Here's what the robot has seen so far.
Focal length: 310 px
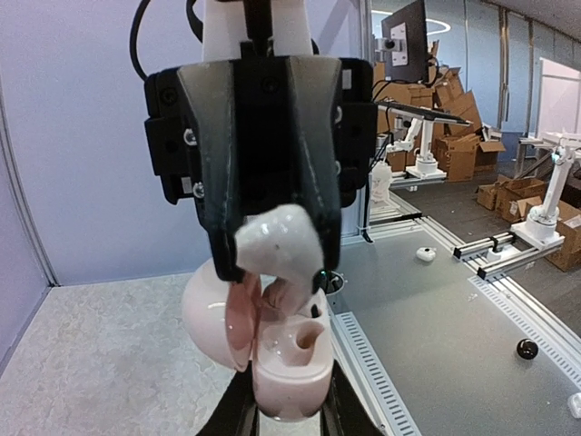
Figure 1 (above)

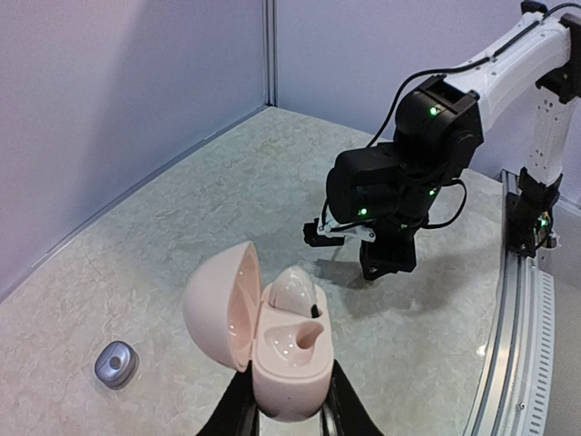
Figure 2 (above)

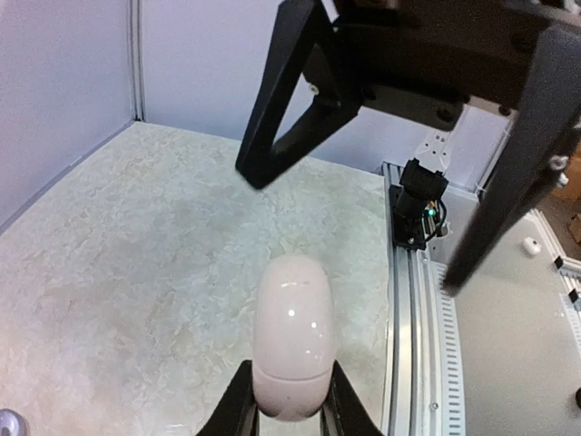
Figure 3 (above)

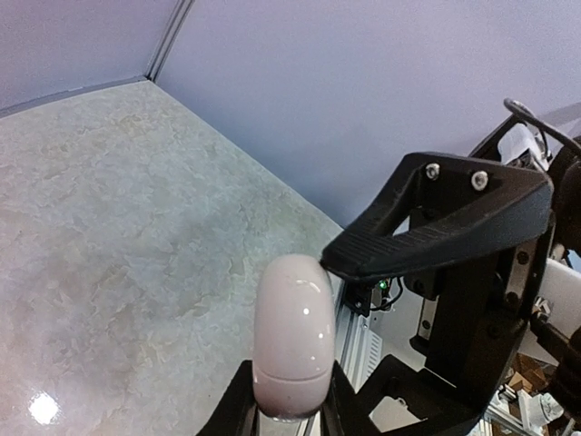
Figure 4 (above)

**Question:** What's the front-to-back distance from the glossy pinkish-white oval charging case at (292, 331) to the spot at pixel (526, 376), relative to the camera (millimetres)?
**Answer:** 1951

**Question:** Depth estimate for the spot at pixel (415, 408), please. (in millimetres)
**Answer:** 130

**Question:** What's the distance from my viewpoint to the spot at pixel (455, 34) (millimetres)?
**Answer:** 543

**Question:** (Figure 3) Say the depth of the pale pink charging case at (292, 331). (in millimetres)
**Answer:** 67

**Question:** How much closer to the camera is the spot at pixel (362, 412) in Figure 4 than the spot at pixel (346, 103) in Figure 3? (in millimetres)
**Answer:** 81

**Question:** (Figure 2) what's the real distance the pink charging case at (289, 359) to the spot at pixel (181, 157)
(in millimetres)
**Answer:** 710

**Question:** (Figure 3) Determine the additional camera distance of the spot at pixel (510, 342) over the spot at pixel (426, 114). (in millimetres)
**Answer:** 278

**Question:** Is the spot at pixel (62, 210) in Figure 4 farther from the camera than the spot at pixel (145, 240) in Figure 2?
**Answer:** No.

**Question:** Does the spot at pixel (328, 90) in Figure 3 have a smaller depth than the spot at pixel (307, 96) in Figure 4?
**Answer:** Yes.

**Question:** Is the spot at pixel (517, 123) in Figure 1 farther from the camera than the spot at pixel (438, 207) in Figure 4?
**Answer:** Yes.

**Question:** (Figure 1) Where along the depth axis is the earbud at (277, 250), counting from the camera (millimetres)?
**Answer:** 52

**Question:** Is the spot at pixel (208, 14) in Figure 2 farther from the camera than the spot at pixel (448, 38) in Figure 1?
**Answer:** No.

